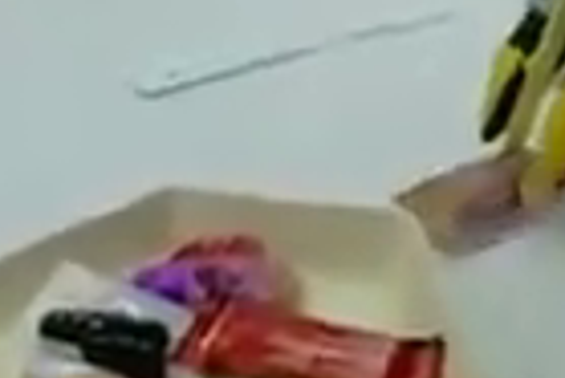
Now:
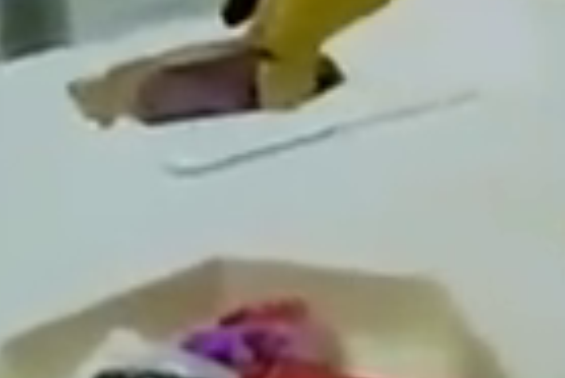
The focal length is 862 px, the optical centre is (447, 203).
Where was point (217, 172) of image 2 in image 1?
[182, 93]
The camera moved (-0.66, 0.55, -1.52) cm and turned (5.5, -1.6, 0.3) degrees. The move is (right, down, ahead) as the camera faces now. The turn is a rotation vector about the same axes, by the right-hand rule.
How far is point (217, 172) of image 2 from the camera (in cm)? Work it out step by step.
Match in image 1: (182, 93)
Lens distortion: too large to triangulate
Depth by eye ≈ 61.2 cm
